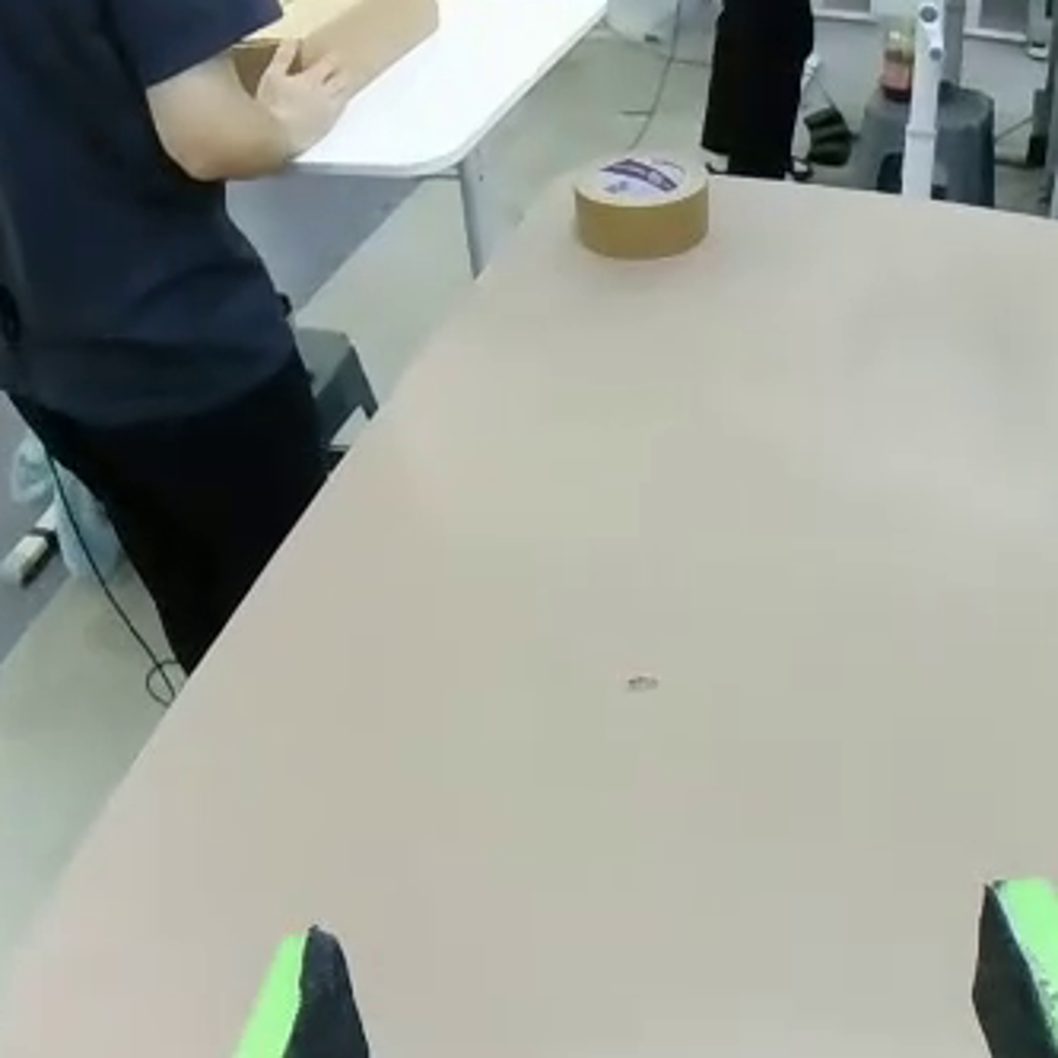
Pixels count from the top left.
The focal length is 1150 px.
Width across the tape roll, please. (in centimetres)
10.7

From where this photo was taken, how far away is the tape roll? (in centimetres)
86.2

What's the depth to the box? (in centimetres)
119.8

